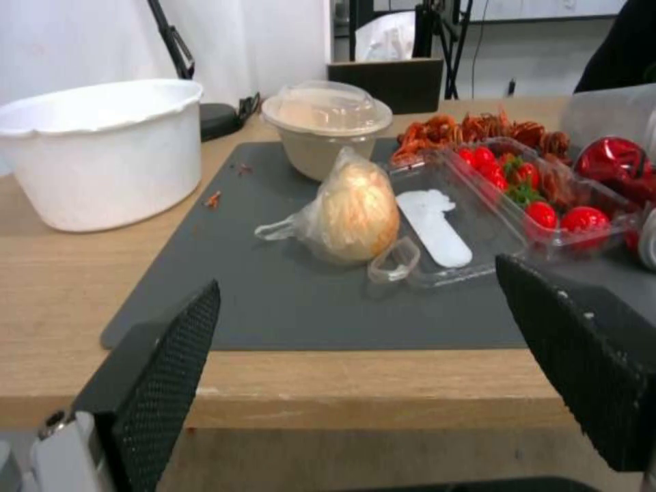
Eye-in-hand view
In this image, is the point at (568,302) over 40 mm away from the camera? yes
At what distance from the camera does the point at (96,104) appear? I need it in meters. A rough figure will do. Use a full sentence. The depth of the point at (96,104) is 0.47 m.
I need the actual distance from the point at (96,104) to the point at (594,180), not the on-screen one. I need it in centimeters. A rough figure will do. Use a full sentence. Going straight from the point at (96,104) to the point at (594,180) covers 62 cm.
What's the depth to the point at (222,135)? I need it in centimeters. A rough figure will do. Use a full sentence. The depth of the point at (222,135) is 62 cm.
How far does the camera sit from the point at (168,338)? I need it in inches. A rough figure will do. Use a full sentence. Along the camera's viewing axis, the point at (168,338) is 3 in out.
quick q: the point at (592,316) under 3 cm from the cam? no
